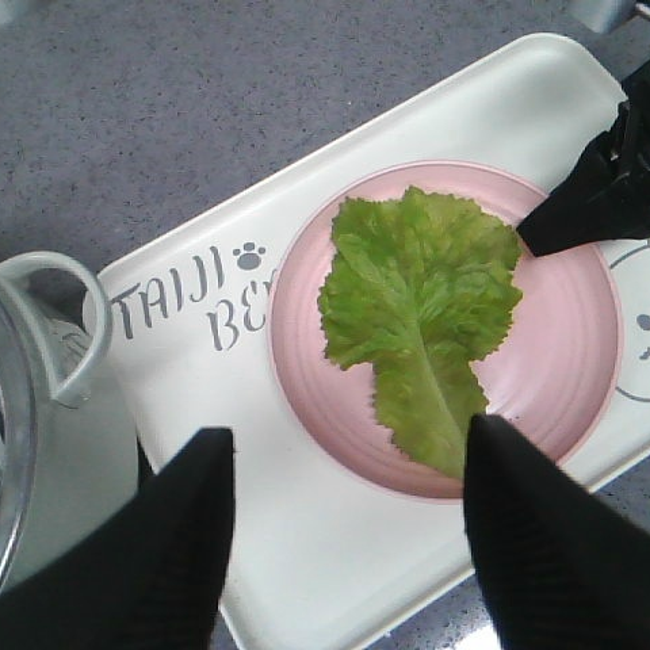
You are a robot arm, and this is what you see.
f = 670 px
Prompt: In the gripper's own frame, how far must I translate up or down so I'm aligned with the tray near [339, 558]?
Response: 19.1 cm down

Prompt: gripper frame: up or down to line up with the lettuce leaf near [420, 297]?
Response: Down

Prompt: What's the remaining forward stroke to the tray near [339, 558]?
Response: 18.1 cm

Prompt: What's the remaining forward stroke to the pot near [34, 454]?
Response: 12.1 cm

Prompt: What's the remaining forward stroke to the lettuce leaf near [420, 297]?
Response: 25.8 cm

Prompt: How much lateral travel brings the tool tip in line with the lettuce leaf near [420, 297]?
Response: 4.8 cm right

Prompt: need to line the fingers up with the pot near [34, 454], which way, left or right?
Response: Left

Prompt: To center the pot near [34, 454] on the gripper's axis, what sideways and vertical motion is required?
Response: 11.8 cm left and 8.1 cm down

